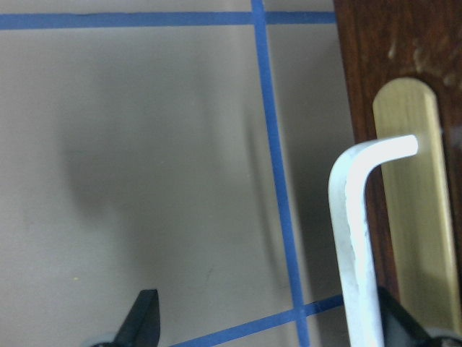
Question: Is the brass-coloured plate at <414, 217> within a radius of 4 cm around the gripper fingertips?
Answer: nope

